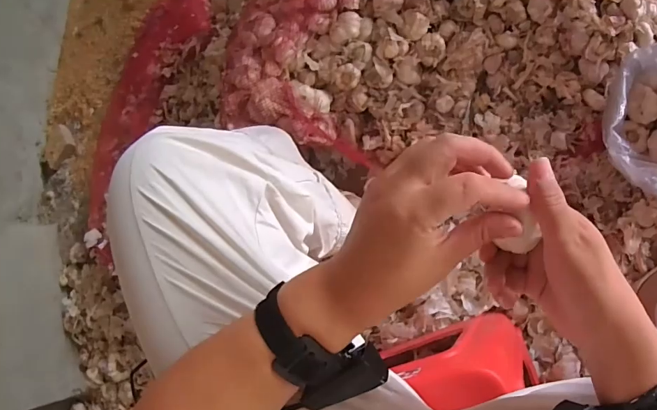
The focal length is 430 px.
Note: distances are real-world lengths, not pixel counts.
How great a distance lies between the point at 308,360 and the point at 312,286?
0.050m

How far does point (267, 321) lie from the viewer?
0.288 metres

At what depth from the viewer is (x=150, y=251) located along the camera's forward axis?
37.1cm

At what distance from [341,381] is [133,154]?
0.293 metres

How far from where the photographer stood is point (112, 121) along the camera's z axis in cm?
104.3

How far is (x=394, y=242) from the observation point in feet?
0.796

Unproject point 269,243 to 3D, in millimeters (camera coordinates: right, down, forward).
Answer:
(-61, 38, 438)

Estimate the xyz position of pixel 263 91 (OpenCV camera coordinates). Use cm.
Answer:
(-11.2, -18.5, 68.7)

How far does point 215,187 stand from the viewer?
1.370ft

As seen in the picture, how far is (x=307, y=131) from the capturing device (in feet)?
2.409

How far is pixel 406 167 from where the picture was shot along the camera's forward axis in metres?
0.251

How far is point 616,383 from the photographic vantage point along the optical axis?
20.3 cm

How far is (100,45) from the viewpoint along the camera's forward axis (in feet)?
3.845

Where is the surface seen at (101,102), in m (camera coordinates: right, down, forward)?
(-0.694, -0.327, 1.136)
